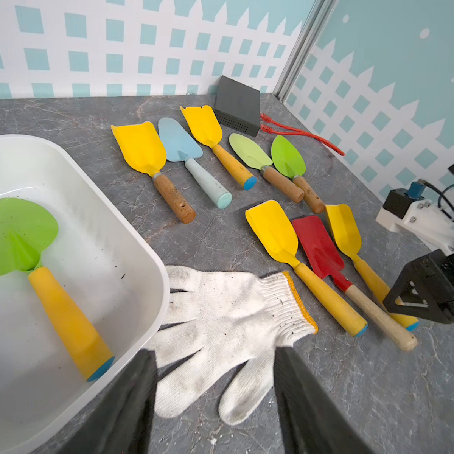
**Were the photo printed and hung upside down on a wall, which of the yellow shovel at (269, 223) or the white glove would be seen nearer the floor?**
the yellow shovel

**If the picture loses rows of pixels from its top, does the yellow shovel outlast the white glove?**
no

